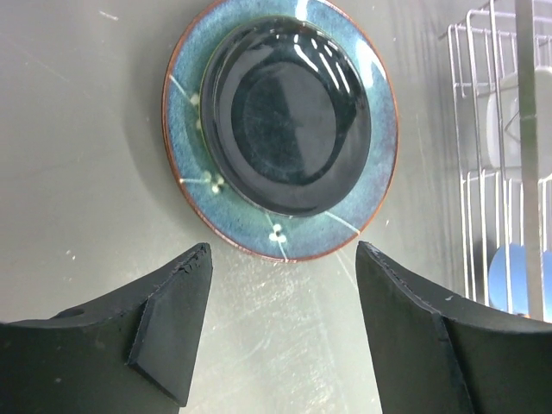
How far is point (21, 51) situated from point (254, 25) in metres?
0.150

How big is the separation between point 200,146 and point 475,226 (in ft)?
1.256

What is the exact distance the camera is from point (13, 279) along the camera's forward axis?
0.212 meters

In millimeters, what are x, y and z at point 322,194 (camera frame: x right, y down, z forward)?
(34, -11, 272)

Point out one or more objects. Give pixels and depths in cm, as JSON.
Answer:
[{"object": "teal speckled plate", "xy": [285, 122], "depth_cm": 26.7}]

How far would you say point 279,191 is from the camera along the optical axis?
258mm

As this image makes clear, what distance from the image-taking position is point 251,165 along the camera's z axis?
0.250m

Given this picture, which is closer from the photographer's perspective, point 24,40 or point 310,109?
point 24,40

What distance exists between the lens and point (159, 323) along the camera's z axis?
0.292ft

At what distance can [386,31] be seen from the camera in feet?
1.162

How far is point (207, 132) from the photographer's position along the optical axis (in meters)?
0.220

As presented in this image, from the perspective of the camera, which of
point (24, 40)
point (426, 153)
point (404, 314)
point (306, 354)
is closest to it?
point (404, 314)

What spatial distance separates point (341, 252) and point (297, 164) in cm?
11.5

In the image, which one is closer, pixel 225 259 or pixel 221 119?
pixel 221 119

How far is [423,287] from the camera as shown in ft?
0.306

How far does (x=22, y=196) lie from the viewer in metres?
0.212

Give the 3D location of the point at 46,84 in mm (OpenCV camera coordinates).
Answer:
(-151, -79, 215)

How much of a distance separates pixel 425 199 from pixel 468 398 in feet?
1.191
